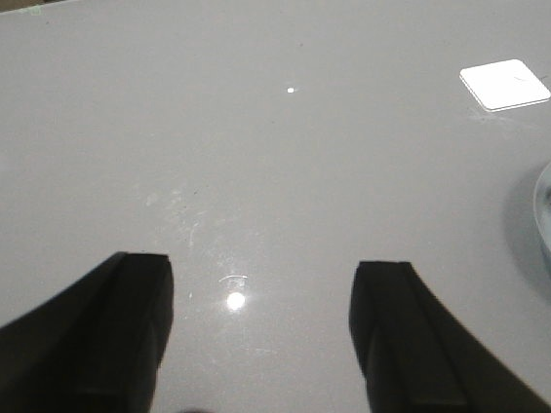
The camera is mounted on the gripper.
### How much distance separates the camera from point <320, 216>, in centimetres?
About 39.7 cm

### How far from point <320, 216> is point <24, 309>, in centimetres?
About 24.0 cm

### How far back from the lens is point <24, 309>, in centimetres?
About 36.7 cm

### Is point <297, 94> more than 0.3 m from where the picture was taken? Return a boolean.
True

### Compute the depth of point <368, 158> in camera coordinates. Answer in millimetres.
About 435 mm

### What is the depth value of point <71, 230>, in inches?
About 16.3 in

